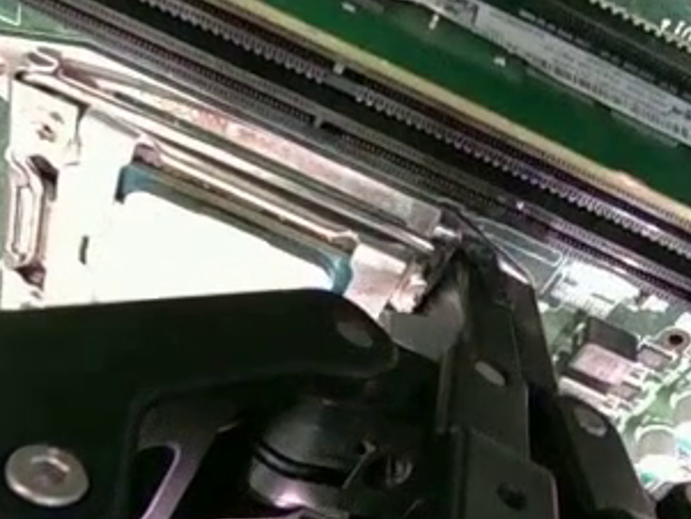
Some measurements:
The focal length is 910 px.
From where this photo was taken, how far away is the point at (189, 97)?
151 mm.

What depth does the camera see the point at (278, 313) at?
114 mm.

what depth is the point at (448, 182) at
148 mm.

How far away from the viewer does the point at (572, 435) sit?
117 mm.

Need the closer of the point at (650, 481) and the point at (255, 26) to the camera.
The point at (255, 26).

Estimate the distance from the camera to the point at (448, 281).
145 mm.

